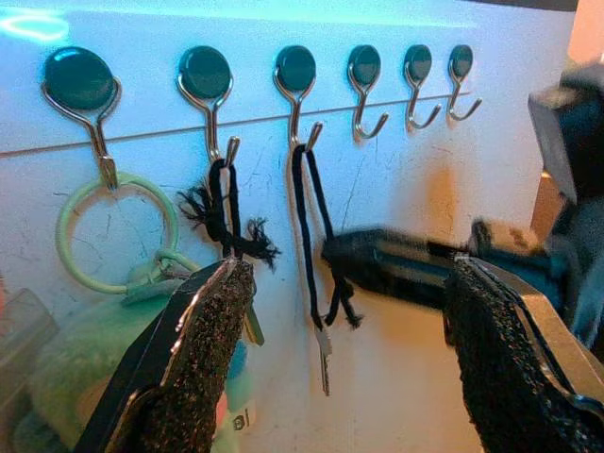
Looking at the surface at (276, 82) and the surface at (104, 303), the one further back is the surface at (276, 82).
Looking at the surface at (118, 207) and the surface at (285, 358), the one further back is the surface at (285, 358).
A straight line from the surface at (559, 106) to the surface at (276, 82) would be 101 millimetres long.
